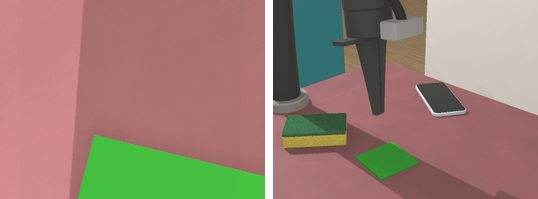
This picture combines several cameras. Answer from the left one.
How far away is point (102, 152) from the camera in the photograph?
0.684ft

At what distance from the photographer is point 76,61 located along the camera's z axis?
0.217m

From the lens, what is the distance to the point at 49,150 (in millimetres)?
213

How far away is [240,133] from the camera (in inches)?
8.22

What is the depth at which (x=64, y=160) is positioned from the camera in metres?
0.212
